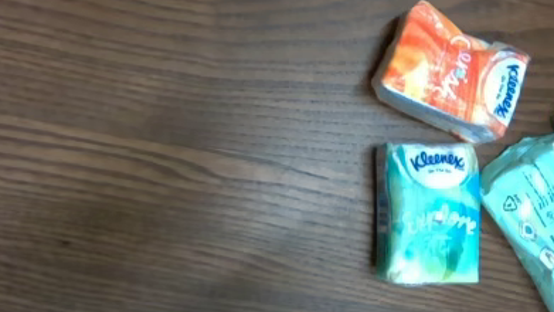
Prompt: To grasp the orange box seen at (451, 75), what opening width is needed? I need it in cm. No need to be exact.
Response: 5 centimeters or so.

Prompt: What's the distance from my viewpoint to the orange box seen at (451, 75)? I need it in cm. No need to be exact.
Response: It's roughly 24 centimeters from the lens.

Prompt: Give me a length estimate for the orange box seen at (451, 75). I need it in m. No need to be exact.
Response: Somewhere around 0.08 meters.

